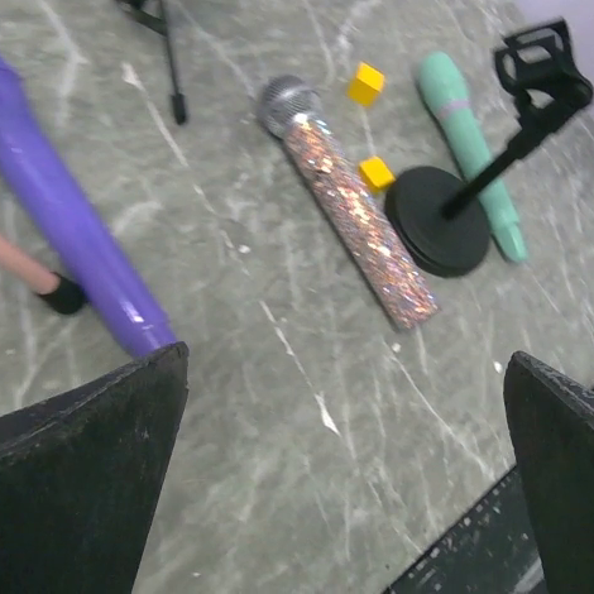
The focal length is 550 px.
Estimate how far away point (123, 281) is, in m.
0.327
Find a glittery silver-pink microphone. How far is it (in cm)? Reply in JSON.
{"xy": [287, 113], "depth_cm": 43.6}
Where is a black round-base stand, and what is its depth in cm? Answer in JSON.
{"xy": [448, 243], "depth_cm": 49.7}
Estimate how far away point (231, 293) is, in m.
0.390
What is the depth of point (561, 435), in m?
0.105
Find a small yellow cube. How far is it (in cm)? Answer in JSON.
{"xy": [365, 85], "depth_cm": 51.9}
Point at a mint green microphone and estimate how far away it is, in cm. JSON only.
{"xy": [440, 78], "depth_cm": 55.9}
